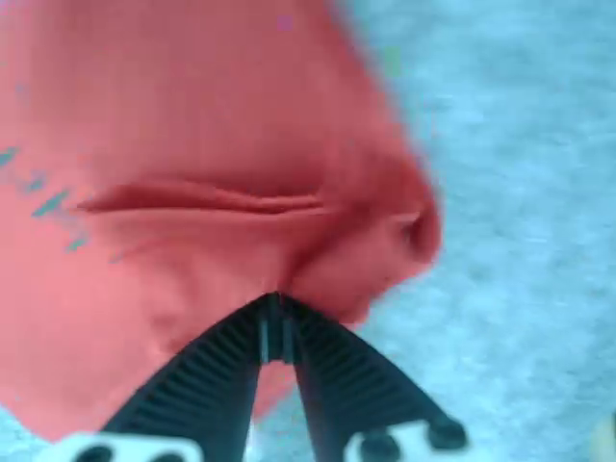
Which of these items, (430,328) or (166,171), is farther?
(430,328)

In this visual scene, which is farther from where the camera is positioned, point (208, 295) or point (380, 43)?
point (208, 295)

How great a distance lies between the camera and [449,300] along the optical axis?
0.544ft

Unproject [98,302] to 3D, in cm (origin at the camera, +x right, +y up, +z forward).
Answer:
(-7.3, -2.5, 15.4)

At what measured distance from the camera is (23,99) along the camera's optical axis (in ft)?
0.415

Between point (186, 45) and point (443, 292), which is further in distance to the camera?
point (443, 292)

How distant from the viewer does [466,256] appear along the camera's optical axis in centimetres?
15.9

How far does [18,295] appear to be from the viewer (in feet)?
0.499

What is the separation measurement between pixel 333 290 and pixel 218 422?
0.227 ft

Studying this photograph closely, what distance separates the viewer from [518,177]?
14.7cm

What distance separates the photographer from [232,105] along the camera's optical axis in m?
0.129

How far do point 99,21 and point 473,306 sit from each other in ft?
0.510

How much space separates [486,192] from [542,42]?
0.048m

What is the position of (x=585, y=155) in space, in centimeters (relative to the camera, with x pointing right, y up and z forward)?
(9.2, 2.5, 14.4)

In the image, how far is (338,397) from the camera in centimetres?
9.0

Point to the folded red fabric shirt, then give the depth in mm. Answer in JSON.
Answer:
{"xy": [193, 144], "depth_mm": 133}

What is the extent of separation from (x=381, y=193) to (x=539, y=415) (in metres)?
0.129

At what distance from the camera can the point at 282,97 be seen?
12.8 cm
